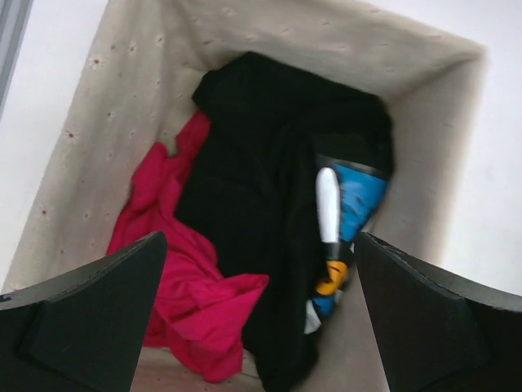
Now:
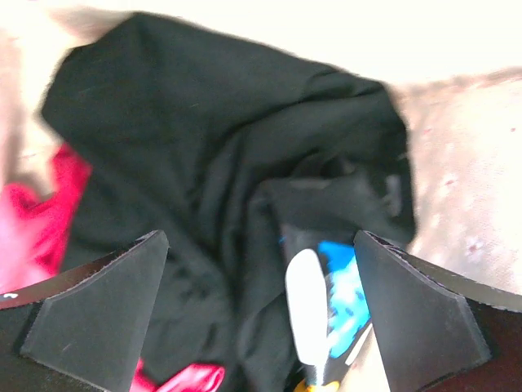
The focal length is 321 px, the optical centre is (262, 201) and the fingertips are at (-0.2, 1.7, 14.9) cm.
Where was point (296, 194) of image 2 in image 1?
[325, 139]
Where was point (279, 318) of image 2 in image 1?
[311, 216]
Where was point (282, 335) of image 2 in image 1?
[313, 226]
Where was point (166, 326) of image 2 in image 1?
[240, 229]
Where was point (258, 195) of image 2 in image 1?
[303, 142]
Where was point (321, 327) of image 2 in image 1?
[336, 218]
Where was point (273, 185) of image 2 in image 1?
[312, 134]
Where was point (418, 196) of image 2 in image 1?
[396, 154]
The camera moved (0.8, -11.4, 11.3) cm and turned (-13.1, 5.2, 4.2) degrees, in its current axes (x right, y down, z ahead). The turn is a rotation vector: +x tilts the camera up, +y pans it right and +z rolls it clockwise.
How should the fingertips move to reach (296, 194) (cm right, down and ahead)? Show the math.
Match in image 1: (325, 139)
Lens distortion: small
Corrected for the turn = (325, 139) rotated by (13.1, -5.2, -4.2) degrees = (291, 56)
Disparity in y = 56 - 194 = -138 px
Pixels from centre = 56 - 201 = -145 px
Depth = (focal length * move down - pixels from centre * move ahead) / disparity = (321 * (-11.4) - (-145) * 11.3) / (-138) = (-3659.4 - (-1638.5)) / (-138) = -2020.9 / (-138) = 14.6 cm
Right of the camera = (x - centre x) * depth / focal length = (296 - 262) * 14.6 / 321 = 1.5 cm
Down from the camera = (y - centre y) * depth / focal length = (194 - 201) * 14.6 / 321 = -0.3 cm
From the fingertips = (right, down, depth) - fingertips = (1.5, -0.3, 14.6) - (-0.2, 1.7, 14.9) = (1.7, -2.0, -0.3) cm
Between the fingers? maybe
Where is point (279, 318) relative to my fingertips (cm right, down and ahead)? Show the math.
Match in image 1: (311, 216)
Lens distortion: small
Corrected for the turn = (311, 216) rotated by (13.1, -5.2, -4.2) degrees = (280, 140)
Disparity in y = 140 - 318 = -178 px
Pixels from centre = 140 - 201 = -61 px
Depth = (focal length * move down - pixels from centre * move ahead) / disparity = (321 * (-11.4) - (-61) * 11.3) / (-178) = (-3659.4 - (-689.3)) / (-178) = -2970.1 / (-178) = 16.7 cm
Right of the camera = (x - centre x) * depth / focal length = (279 - 262) * 16.7 / 321 = 0.9 cm
Down from the camera = (y - centre y) * depth / focal length = (318 - 201) * 16.7 / 321 = 6.1 cm
From the fingertips = (right, down, depth) - fingertips = (0.9, 6.1, 16.7) - (-0.2, 1.7, 14.9) = (1.1, 4.4, 1.8) cm
Between the fingers? no
